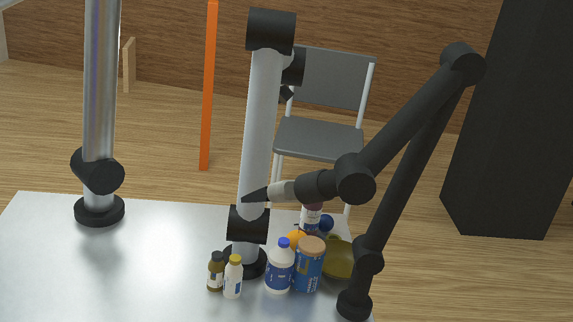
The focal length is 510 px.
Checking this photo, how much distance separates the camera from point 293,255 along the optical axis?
131.4cm

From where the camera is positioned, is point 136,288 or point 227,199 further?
point 227,199

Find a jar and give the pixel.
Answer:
[308, 264]

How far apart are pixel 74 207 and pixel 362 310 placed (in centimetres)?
87.4

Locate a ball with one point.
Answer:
[325, 223]

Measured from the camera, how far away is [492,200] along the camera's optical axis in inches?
105.21

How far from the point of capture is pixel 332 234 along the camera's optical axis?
1572 millimetres

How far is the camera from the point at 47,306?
1210mm

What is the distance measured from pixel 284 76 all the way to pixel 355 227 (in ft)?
5.29

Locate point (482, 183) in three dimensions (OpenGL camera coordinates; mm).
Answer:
(1003, -113, -2615)

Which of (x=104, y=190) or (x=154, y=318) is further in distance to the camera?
(x=104, y=190)

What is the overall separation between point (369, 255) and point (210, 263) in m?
0.40

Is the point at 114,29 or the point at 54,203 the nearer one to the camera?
the point at 114,29

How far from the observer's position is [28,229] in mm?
1439

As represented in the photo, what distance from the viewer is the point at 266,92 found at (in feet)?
3.88

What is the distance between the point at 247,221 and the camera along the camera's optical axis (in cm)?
131.2

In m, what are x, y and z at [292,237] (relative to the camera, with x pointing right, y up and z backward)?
(0.017, -0.220, -1.470)

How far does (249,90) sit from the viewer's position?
1200 mm

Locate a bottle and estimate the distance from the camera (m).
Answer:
(233, 277), 1.273 m

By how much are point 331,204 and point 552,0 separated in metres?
1.46
